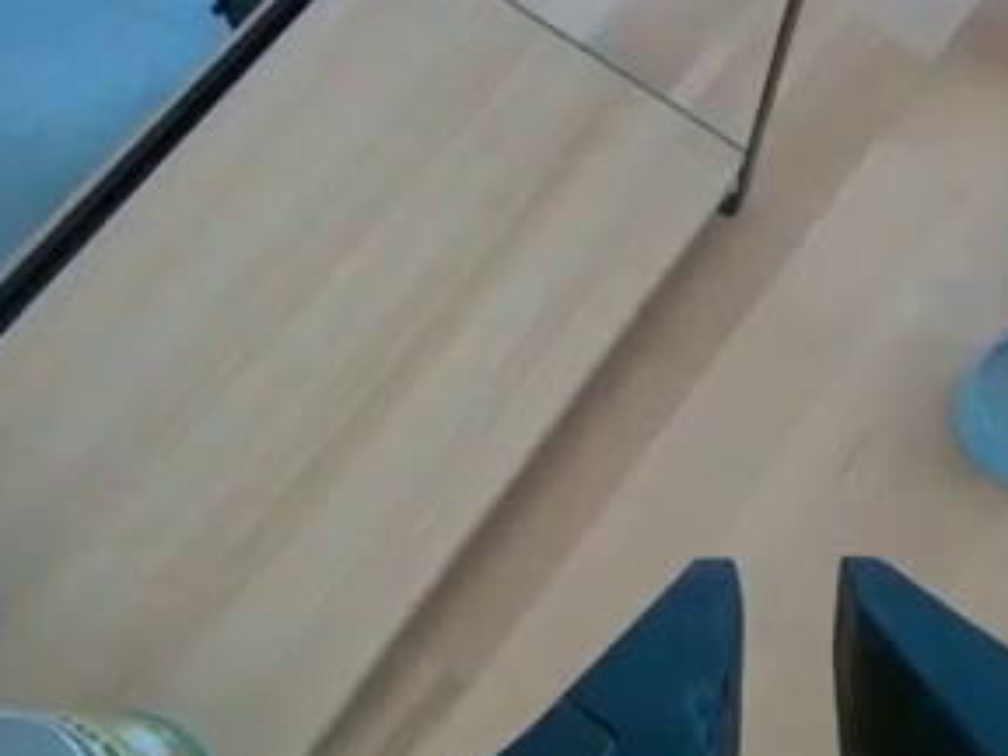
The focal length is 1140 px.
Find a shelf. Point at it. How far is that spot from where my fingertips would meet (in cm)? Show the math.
Where the fingertips would meet: pixel (779, 612), depth ≈ 11.0 cm
Shelf: pixel (355, 299), depth ≈ 45.9 cm
Forward = object depth - fingertip depth = 45.9 - 11.0 = 34.9 cm
Right of the fingertips ≈ -14.0 cm
Down from the fingertips ≈ -6.6 cm
Straight-line distance = √(forward² + right² + down²) = √(34.9² + (-14.0)² + (-6.6)²) = 38.2 cm
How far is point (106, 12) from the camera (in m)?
1.476
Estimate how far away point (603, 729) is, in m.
0.070
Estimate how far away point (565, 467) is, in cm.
49.3
